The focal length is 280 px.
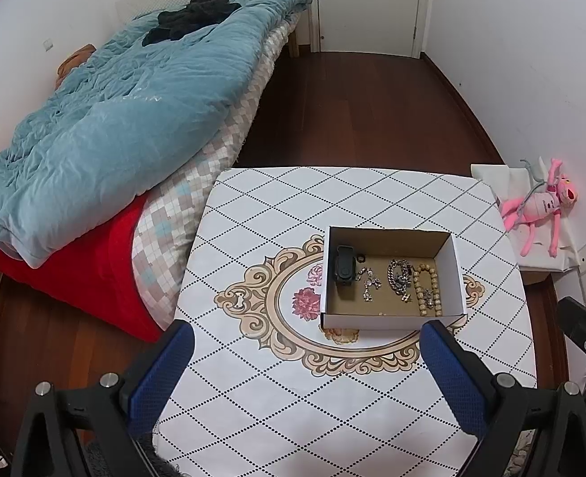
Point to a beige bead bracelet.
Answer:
(427, 285)

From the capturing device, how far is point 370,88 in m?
1.490

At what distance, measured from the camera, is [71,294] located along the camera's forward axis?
52.5 centimetres

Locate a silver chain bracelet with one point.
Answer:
[398, 274]

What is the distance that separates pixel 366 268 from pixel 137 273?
0.371 m

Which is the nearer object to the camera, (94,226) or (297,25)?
(94,226)

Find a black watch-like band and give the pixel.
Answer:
[344,267]

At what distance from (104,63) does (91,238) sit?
139.0cm

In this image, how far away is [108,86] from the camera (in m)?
0.800

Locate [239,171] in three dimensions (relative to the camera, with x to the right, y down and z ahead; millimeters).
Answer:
(-107, -133, 527)

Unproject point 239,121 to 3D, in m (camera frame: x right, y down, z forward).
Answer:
(-0.139, -0.297, 0.646)

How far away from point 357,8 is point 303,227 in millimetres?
2090

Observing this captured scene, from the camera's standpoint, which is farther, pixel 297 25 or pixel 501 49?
pixel 297 25

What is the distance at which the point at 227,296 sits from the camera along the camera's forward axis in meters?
0.389

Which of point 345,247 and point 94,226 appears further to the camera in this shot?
point 94,226

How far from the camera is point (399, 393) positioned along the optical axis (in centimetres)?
29.3

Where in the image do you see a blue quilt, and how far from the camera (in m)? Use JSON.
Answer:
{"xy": [123, 125], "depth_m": 0.402}

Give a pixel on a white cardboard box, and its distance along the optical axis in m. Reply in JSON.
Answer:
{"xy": [392, 321], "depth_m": 0.299}

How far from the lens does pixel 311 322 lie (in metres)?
0.358

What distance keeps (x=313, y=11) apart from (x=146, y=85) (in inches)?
72.13

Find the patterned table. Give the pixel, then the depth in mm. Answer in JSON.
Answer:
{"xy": [303, 408], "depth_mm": 297}

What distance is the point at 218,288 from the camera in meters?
0.397

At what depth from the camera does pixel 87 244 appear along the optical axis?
0.396 metres
